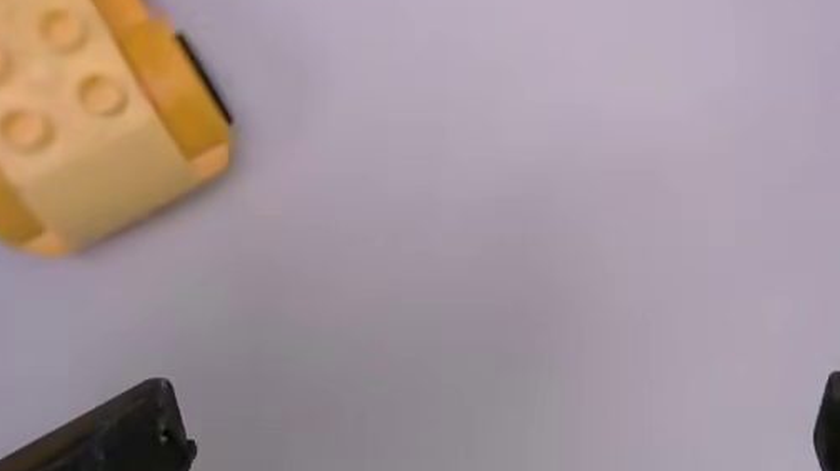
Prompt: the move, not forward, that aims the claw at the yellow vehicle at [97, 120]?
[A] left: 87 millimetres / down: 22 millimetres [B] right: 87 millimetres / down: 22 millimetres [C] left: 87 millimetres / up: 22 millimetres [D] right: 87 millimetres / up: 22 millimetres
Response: C

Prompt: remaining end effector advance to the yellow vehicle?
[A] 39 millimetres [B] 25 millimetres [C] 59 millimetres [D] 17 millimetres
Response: C

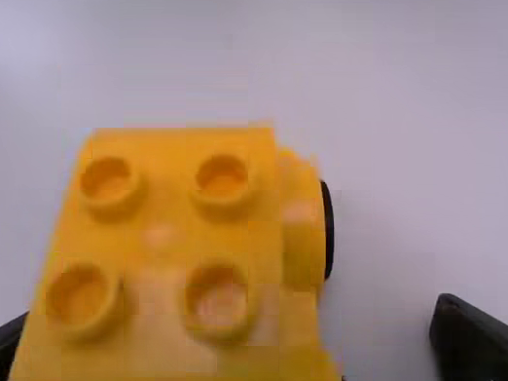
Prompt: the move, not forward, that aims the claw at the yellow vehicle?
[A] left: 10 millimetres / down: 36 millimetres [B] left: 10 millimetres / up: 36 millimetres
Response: B

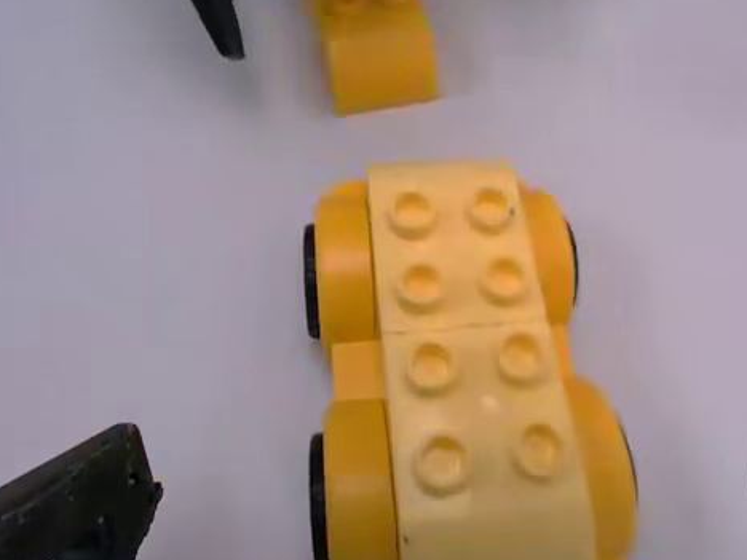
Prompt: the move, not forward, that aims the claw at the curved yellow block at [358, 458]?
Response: left: 17 millimetres / down: 10 millimetres

